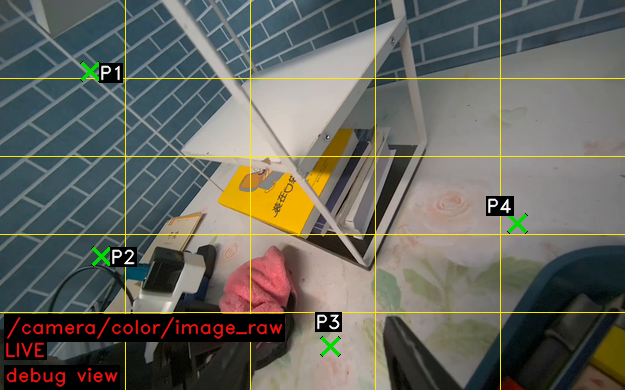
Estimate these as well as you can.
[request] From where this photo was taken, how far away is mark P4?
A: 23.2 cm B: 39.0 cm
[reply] A
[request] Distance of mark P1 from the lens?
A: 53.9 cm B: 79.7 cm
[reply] A
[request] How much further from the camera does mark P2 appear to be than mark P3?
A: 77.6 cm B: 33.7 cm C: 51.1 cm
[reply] B
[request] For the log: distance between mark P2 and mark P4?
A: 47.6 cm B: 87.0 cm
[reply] B
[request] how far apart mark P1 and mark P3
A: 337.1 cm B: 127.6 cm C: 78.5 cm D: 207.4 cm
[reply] C
